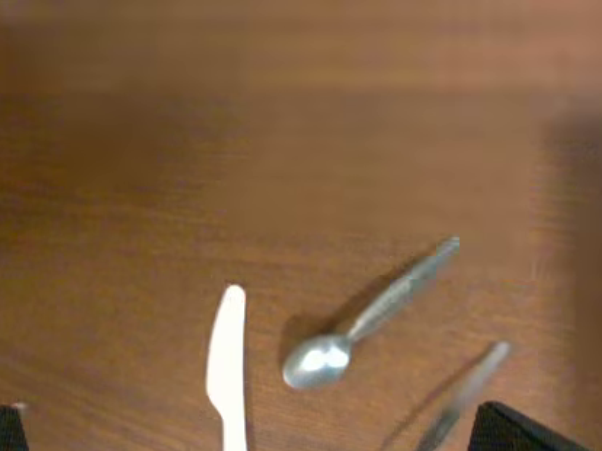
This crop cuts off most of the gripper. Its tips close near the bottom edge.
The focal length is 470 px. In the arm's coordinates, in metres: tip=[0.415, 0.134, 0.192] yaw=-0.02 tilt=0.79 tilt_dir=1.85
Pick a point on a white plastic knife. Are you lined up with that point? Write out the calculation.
White plastic knife: pixel (227, 393)
Where the gripper would land if it went straight down: (345, 413)
Offset right in the picture ≈ -0.074 m
Offset up in the picture ≈ 0.012 m
Picture right, in the arm's axes = (cos(yaw), sin(yaw)) = (cos(-0.02), sin(-0.02)) = (1.000, -0.020)
Picture up, in the arm's axes = (-sin(yaw), cos(yaw)) = (0.020, 1.000)
Move = offset right × picture right + offset up × picture up = -0.074 × (1.000, -0.020) + 0.012 × (0.020, 1.000) = (-0.074, 0.013) m
Goal = tip + move = (0.415, 0.134) + (-0.074, 0.013) = (0.341, 0.147) m
Distance to move = √((-0.074)² + 0.013²) = 0.075 m
Lined up (within 0.02 m)? 0.075 ≥ 0.02, so no
